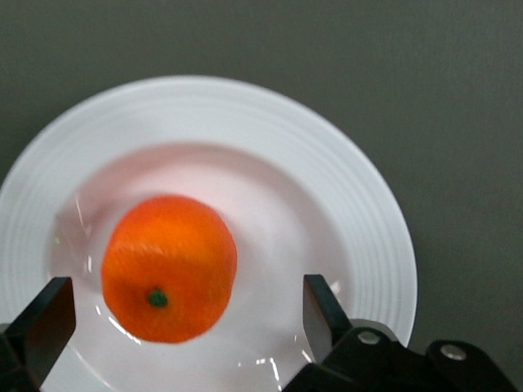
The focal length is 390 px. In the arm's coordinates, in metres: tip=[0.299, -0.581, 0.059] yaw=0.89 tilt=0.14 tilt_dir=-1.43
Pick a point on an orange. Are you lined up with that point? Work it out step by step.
Orange: at (169, 257)
Spot straight below the gripper: (192, 293)
Error right in the image ≈ -0.009 m
Error up in the image ≈ 0.016 m
Image right, in the arm's axes = (cos(yaw), sin(yaw)) = (cos(0.89), sin(0.89)) = (0.629, 0.777)
Image up, in the arm's axes = (-sin(yaw), cos(yaw)) = (-0.777, 0.629)
Move = error right × image right + error up × image up = -0.009 × (0.629, 0.777) + 0.016 × (-0.777, 0.629) = (-0.018, 0.003) m
Target = tip + move = (0.299, -0.581) + (-0.018, 0.003) = (0.281, -0.578) m
Distance to move = √((-0.018)² + 0.003²) = 0.018 m
Lined up (within 0.02 m)? 0.018 < 0.02, so yes
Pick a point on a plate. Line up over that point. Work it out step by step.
Plate: at (305, 204)
Spot straight below the gripper: (192, 293)
Error right in the image ≈ 0.053 m
Error up in the image ≈ 0.029 m
Image right, in the arm's axes = (cos(yaw), sin(yaw)) = (cos(0.89), sin(0.89)) = (0.629, 0.777)
Image up, in the arm's axes = (-sin(yaw), cos(yaw)) = (-0.777, 0.629)
Move = error right × image right + error up × image up = 0.053 × (0.629, 0.777) + 0.029 × (-0.777, 0.629) = (0.011, 0.059) m
Target = tip + move = (0.299, -0.581) + (0.011, 0.059) = (0.310, -0.522) m
Distance to move = √(0.011² + 0.059²) = 0.060 m
Lined up already (within 0.02 m)? 0.060 ≥ 0.02, so no
